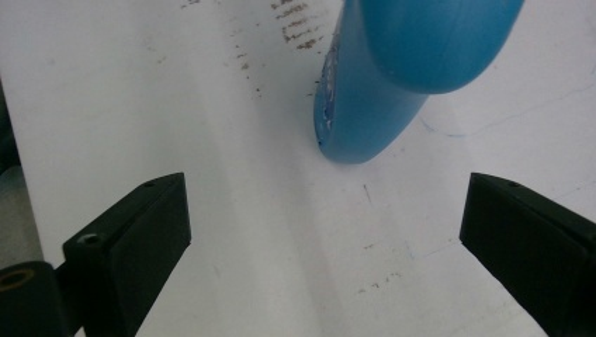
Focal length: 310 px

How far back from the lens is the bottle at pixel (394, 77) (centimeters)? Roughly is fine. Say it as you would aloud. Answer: Ten centimetres.
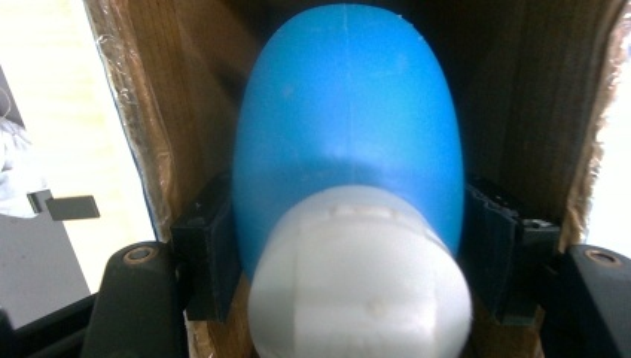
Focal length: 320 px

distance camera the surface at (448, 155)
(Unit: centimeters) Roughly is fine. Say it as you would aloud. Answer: Seven centimetres.
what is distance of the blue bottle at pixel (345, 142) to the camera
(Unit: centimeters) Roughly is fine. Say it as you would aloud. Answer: Six centimetres.
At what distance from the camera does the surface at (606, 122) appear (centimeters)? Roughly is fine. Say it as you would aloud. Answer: Six centimetres.
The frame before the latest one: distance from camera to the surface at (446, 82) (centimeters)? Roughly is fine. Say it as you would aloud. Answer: Nine centimetres.
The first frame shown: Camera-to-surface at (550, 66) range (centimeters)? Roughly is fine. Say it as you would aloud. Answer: Twenty-six centimetres.
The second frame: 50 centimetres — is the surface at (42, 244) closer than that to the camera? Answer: No.
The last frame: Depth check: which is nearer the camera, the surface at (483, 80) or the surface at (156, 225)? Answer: The surface at (156, 225).
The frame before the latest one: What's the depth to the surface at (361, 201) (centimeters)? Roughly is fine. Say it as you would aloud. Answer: Twenty-three centimetres.
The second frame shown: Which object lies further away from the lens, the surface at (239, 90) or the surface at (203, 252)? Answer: The surface at (239, 90).
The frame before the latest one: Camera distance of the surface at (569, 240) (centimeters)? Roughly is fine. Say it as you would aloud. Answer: Six centimetres.
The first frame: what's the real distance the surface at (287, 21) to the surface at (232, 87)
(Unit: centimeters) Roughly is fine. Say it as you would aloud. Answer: Seven centimetres.
